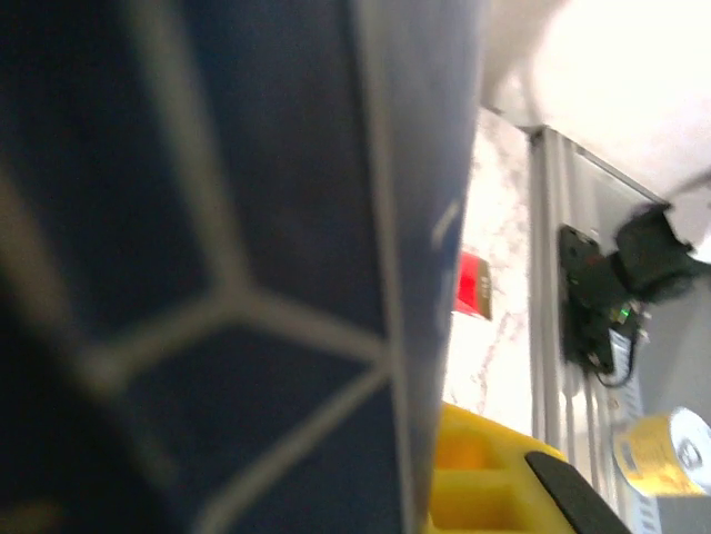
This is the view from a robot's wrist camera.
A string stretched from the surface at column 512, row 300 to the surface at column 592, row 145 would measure 41.6 centimeters.
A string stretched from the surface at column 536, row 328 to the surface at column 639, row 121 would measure 43.4 centimeters.
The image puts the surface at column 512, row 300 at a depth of 48.3 centimeters.
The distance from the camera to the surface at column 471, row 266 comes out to 46.8 centimeters.
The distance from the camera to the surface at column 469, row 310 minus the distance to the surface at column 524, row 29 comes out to -16.4 centimeters.
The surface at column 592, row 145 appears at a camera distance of 73.2 centimeters.
